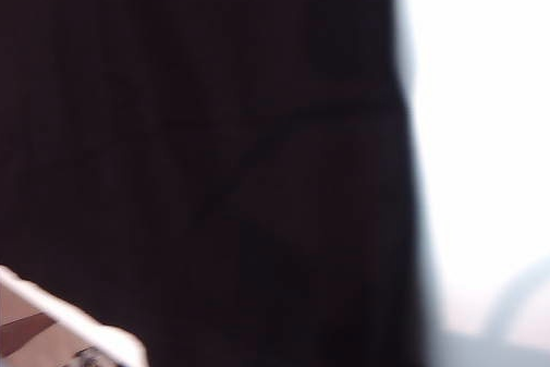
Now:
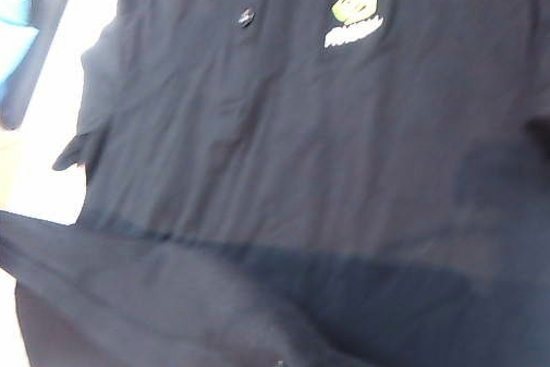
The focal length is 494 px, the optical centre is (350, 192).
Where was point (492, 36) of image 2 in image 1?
out of view
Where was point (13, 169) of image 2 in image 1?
out of view
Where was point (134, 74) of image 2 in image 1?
out of view
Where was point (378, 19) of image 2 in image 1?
out of view
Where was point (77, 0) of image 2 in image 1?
out of view
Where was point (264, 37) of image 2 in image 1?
out of view
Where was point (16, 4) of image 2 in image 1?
out of view
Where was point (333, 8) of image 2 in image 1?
out of view
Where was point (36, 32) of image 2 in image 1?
out of view
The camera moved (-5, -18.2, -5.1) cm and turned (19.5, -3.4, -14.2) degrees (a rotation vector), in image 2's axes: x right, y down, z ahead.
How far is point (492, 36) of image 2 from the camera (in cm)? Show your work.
Match in image 1: out of view, so can't triangulate
Estimated depth ~ 22.4 cm
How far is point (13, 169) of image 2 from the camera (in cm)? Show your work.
Match in image 1: out of view, so can't triangulate
Estimated depth ~ 73.1 cm
